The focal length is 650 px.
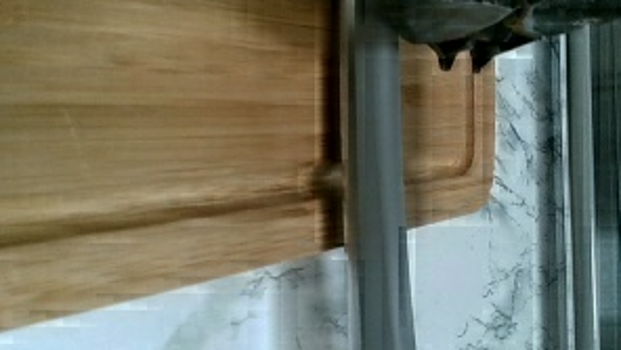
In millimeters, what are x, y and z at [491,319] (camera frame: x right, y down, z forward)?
(79, 63, 278)

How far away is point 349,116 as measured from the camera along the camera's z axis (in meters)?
0.17

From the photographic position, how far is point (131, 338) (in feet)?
0.52

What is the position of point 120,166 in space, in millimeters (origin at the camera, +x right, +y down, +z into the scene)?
(-39, -2, 136)

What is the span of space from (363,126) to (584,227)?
0.18m

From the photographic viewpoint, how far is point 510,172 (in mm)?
298

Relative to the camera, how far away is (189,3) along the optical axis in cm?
15.0

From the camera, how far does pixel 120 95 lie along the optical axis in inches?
5.37

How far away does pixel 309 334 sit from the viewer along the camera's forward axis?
200 mm

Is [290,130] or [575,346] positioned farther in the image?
[575,346]

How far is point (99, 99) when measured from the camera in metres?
0.13

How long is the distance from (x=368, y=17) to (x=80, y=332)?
104mm

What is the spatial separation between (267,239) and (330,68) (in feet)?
0.17

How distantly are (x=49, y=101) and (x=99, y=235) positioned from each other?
2.8 cm

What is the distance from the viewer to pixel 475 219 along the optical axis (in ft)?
0.90

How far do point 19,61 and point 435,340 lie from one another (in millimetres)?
182

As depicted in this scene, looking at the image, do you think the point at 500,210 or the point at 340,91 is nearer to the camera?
the point at 340,91

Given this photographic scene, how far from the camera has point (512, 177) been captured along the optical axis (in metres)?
0.30

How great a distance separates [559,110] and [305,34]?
0.20m

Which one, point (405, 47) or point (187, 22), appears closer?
point (187, 22)

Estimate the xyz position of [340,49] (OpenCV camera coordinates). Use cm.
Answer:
(0.9, -3.5, 18.1)

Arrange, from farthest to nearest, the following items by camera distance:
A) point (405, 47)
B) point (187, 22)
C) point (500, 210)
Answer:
point (500, 210)
point (405, 47)
point (187, 22)

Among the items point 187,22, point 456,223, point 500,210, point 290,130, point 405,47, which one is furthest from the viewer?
point 500,210
